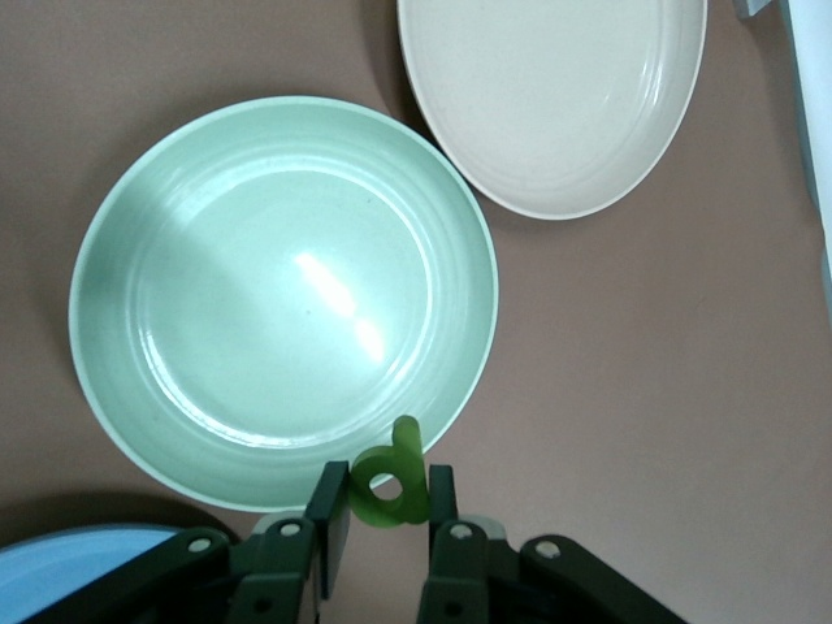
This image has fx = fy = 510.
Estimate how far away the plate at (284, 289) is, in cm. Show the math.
Real span: about 19.1 cm
Opposite edges: (83, 390), (477, 207)
Apparent span = sqrt((477 - 83)^2 + (390 - 207)^2) = 434 px
Depth = focal length * real span / apparent span = 510 * 19.1 / 434 = 22.4 cm
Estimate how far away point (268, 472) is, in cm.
25.1
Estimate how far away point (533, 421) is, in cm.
32.9
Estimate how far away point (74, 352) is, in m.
0.193
